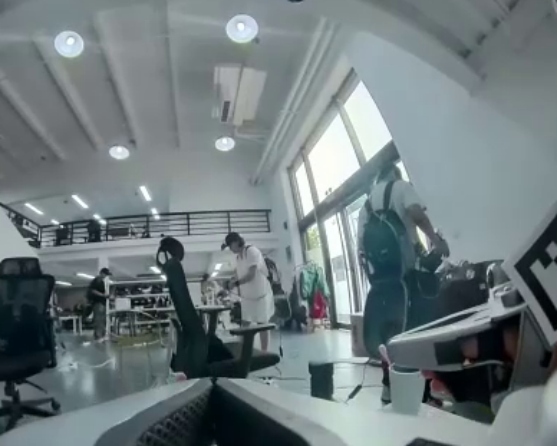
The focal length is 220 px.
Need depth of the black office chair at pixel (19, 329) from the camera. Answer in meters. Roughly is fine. 0.67 meters
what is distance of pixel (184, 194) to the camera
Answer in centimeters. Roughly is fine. 686 centimeters
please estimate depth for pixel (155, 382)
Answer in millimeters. 1565 millimeters
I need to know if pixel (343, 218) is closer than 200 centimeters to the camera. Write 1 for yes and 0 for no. 0
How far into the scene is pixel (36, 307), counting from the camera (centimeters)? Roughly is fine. 83 centimeters
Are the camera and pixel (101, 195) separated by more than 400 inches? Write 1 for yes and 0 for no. 0
